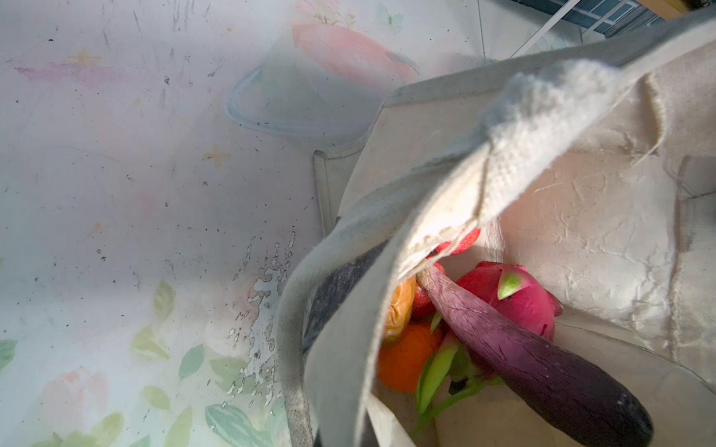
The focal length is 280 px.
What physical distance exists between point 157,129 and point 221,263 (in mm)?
134

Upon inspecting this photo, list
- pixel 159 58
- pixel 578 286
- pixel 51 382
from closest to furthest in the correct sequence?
pixel 51 382 < pixel 578 286 < pixel 159 58

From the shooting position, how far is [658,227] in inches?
8.11

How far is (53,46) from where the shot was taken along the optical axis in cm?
24.2

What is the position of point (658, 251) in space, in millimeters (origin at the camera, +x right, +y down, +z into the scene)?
(215, 19, 212)

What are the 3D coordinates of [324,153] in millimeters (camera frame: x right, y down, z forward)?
(-40, -74, 326)

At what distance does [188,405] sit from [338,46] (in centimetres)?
40.4

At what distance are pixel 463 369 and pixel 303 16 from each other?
0.409 meters

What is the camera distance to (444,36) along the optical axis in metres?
0.474

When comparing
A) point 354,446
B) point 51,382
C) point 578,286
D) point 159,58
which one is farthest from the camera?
point 159,58

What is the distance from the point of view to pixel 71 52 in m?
0.247

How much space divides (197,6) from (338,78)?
0.166m

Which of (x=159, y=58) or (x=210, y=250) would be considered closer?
(x=210, y=250)

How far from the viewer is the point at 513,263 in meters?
0.287

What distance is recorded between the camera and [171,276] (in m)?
0.234

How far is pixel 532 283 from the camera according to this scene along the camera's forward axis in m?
0.239

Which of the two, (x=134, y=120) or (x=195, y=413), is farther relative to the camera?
(x=134, y=120)

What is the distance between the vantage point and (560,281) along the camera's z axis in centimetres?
25.8

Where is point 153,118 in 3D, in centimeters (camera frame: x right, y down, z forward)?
(-19.5, -9.3, 26.1)

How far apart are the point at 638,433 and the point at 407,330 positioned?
0.456 ft

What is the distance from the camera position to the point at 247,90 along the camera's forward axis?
30.8 centimetres

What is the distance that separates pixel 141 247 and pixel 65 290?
57 millimetres

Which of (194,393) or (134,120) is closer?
(194,393)
